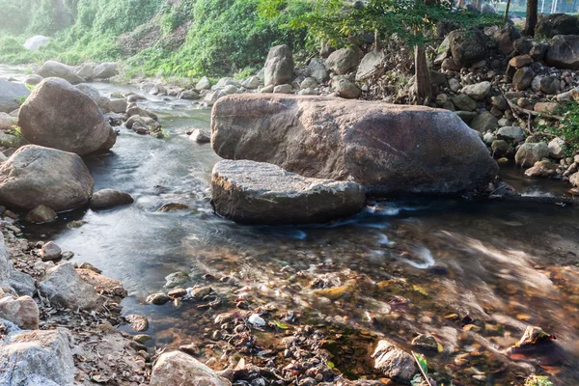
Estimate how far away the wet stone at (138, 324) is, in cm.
412.9
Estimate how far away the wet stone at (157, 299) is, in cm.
451.6
